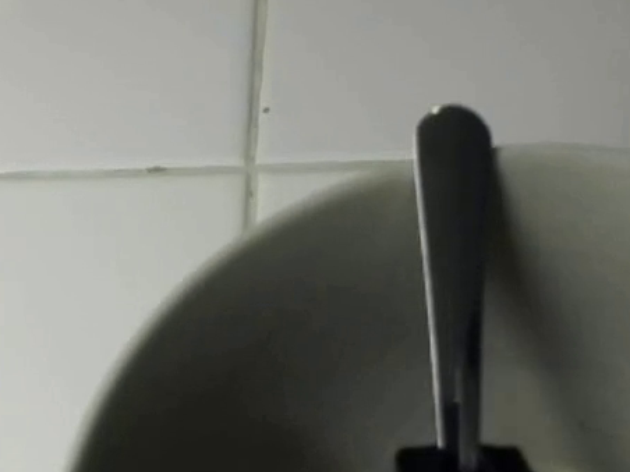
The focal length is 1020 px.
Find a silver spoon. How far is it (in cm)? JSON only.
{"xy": [452, 272], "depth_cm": 16.9}
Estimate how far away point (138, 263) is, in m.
0.254
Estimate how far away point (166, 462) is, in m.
0.168
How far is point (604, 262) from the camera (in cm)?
18.4
